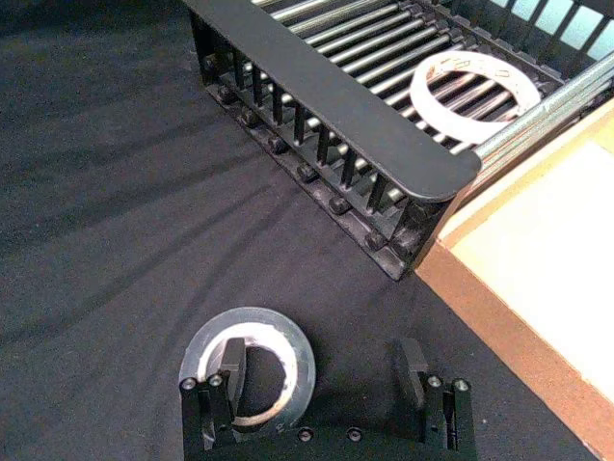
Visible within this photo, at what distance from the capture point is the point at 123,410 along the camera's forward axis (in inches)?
6.90

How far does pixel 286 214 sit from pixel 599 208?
0.690ft

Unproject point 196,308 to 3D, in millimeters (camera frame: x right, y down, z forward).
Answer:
(-60, 42, 204)

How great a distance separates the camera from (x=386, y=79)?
31.5cm

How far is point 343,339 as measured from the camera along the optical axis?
198mm

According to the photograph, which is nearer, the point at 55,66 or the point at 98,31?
the point at 55,66

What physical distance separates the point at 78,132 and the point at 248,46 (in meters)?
0.16

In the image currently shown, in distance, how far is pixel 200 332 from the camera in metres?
0.18

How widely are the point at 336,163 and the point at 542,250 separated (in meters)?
0.14

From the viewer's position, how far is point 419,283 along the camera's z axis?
0.715ft

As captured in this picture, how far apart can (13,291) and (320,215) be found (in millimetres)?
177

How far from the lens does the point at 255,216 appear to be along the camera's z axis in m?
0.24

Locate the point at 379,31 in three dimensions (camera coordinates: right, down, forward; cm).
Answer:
(6.6, -18.2, 34.8)

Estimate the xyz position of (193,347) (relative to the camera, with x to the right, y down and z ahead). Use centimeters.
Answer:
(-5.4, 5.6, 17.9)

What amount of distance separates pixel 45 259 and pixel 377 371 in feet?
0.64

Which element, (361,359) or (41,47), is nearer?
(361,359)

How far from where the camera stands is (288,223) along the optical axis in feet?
0.78

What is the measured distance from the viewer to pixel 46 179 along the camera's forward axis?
24.7cm

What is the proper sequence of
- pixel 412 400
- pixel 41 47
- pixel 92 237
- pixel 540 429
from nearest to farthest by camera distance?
1. pixel 412 400
2. pixel 540 429
3. pixel 92 237
4. pixel 41 47

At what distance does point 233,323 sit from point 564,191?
239 millimetres

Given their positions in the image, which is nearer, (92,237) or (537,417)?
(537,417)

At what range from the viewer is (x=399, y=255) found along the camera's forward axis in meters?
0.21

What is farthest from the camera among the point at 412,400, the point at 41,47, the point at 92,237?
the point at 41,47
